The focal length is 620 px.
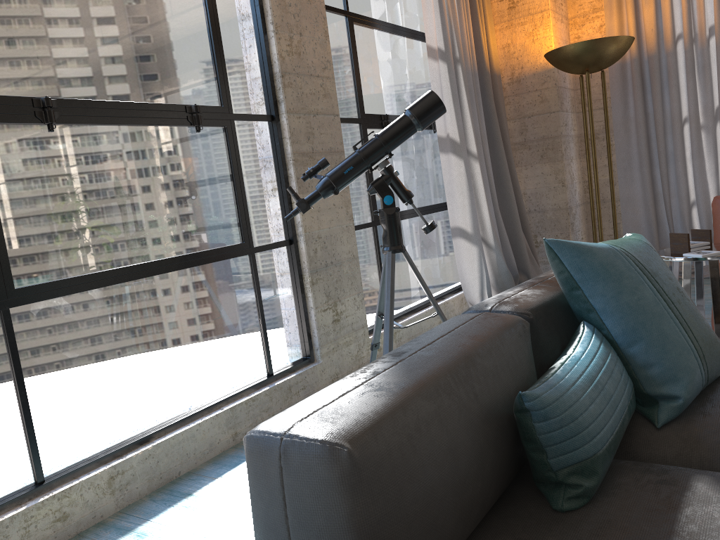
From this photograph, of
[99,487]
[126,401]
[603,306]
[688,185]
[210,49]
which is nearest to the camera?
[603,306]

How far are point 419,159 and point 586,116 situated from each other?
1350 millimetres

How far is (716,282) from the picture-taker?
2.32m

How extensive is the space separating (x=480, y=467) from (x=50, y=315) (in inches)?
64.9

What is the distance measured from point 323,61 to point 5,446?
2.36 m

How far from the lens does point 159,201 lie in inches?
99.6

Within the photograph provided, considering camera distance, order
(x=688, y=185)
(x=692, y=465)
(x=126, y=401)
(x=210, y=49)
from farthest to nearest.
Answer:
(x=688, y=185), (x=210, y=49), (x=126, y=401), (x=692, y=465)

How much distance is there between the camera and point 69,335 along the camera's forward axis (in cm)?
220

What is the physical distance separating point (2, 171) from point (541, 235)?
14.1ft

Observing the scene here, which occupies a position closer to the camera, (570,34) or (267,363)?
(267,363)

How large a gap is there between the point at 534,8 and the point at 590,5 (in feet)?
1.99

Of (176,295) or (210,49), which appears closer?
(176,295)

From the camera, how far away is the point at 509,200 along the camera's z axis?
4.75 m

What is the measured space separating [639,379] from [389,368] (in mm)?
733

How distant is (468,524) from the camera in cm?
110

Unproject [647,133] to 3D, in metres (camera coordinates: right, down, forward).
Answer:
(2.35, -1.11, 5.09)

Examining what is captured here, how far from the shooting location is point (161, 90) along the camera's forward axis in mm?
2559

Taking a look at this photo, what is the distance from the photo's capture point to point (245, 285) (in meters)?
2.91

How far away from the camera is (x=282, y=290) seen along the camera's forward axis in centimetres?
312

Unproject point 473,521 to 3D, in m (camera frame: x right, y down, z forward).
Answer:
(0.20, 0.45, 1.12)

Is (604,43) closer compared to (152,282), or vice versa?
(152,282)

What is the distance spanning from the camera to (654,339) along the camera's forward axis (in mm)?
1526

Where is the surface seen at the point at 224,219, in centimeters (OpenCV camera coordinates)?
(-61, -23, 282)
